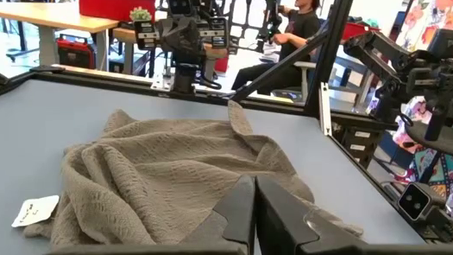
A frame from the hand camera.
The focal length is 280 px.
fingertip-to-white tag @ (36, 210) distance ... 30.1 centimetres
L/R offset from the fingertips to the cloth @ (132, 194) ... 11.9 centimetres to the left
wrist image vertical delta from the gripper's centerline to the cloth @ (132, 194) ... 11.1 centimetres down
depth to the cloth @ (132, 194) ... 31.8 centimetres
